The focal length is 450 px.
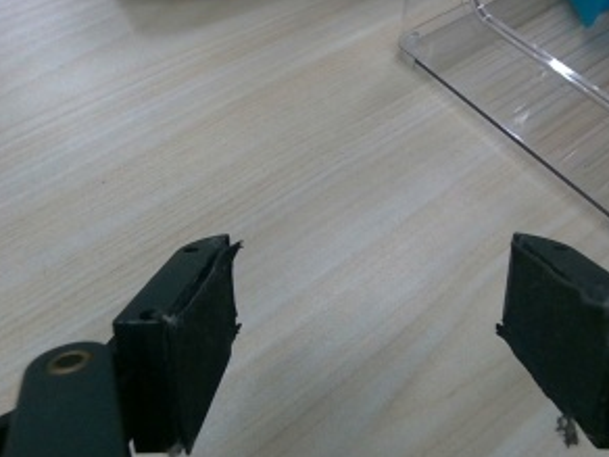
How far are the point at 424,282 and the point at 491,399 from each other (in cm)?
3.8

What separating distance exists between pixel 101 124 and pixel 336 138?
90 millimetres

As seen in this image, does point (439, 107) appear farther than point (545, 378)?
Yes

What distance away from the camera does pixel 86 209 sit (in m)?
0.157

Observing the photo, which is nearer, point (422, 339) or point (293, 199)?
point (422, 339)

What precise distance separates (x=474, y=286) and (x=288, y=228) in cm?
6.2

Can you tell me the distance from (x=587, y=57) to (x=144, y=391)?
0.702 feet

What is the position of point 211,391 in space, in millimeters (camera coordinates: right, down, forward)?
(-17, 30, 84)

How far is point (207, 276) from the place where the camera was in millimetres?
83

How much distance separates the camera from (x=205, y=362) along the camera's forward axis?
81mm

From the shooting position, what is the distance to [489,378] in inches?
4.81

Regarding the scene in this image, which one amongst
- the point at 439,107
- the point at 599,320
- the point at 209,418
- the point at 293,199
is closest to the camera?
the point at 599,320

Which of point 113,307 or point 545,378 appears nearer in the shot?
point 545,378

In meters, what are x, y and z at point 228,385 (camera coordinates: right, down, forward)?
(-0.021, 0.043, 0.125)

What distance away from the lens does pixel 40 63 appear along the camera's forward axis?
197 mm

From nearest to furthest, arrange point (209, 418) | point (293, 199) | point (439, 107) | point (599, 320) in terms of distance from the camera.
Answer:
1. point (599, 320)
2. point (209, 418)
3. point (293, 199)
4. point (439, 107)

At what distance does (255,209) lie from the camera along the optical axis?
15.4 centimetres

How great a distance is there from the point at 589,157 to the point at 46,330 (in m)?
0.190

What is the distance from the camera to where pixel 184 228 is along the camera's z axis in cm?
15.2

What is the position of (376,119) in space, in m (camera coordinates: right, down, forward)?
(0.028, -0.042, 0.174)

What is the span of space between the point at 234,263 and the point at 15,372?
66mm

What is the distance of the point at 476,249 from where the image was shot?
5.64 inches

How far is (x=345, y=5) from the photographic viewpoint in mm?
212
